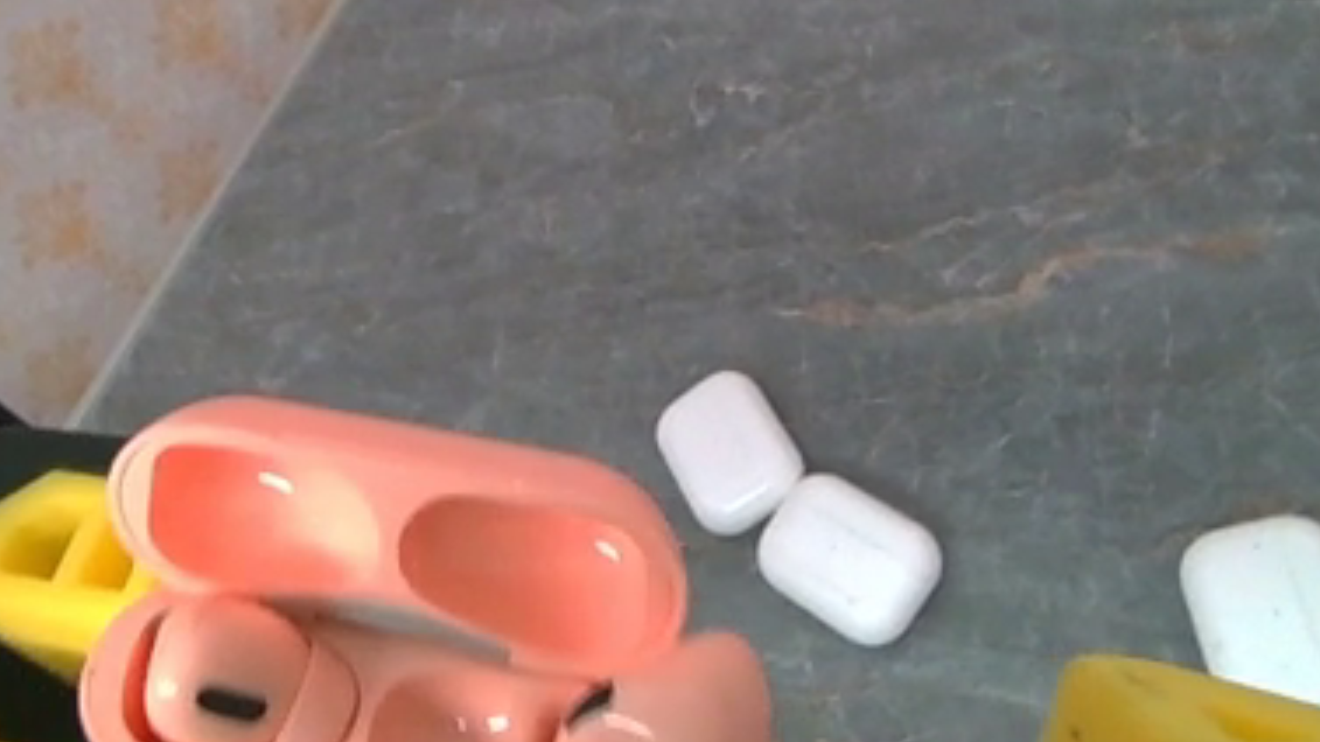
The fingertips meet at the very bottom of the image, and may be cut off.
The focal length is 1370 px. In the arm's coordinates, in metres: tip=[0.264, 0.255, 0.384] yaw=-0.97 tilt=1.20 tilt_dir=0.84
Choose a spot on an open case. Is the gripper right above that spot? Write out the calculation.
Open case: at (397, 547)
Going straight down, the gripper lands: below the picture
Error right in the picture ≈ -0.026 m
Error up in the picture ≈ 0.028 m
Picture right, in the arm's axes = (cos(yaw), sin(yaw)) = (cos(-0.97), sin(-0.97)) = (0.565, -0.825)
Picture up, in the arm's axes = (-sin(yaw), cos(yaw)) = (0.825, 0.565)
Move = error right × picture right + error up × picture up = -0.026 × (0.565, -0.825) + 0.028 × (0.825, 0.565) = (0.008, 0.037) m
New position = tip + move = (0.264, 0.255) + (0.008, 0.037) = (0.272, 0.292) m
Length of the move = √(0.008² + 0.037²) = 0.038 m
Lined up (within 0.02 m)? 0.038 ≥ 0.02, so no
